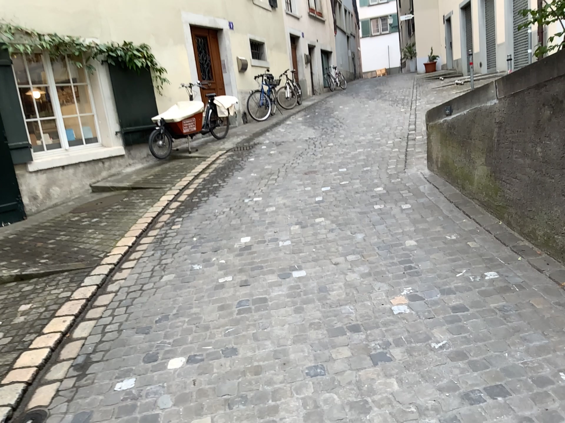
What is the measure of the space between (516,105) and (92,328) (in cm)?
324

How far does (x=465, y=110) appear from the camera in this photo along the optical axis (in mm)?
3947

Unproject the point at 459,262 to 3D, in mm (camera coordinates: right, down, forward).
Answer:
(1199, 334, 3113)

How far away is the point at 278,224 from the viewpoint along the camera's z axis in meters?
4.36

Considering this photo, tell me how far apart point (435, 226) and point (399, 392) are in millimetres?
1915

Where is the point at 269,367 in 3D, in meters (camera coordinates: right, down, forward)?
(-0.04, 0.80, 2.39)

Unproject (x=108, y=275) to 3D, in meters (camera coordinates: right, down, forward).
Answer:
(-1.39, 0.52, 3.87)

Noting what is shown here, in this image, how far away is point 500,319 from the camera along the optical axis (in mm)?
2465

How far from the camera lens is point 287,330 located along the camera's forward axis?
8.85 ft

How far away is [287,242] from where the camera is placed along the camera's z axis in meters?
3.93

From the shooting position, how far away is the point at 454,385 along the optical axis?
2.06 metres

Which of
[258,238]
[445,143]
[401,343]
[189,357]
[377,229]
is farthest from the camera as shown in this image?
[445,143]

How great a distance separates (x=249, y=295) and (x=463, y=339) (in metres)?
1.39

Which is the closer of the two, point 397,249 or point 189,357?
point 189,357

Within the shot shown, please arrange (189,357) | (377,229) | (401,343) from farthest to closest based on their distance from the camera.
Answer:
(377,229) → (189,357) → (401,343)

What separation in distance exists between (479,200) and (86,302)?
10.4 feet

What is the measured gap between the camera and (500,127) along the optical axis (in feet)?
11.4

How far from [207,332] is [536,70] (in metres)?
2.68

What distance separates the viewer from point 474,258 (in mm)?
3141

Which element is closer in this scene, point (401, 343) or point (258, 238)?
point (401, 343)

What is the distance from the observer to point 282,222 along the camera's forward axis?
4.39 m

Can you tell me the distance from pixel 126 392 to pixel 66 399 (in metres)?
0.32
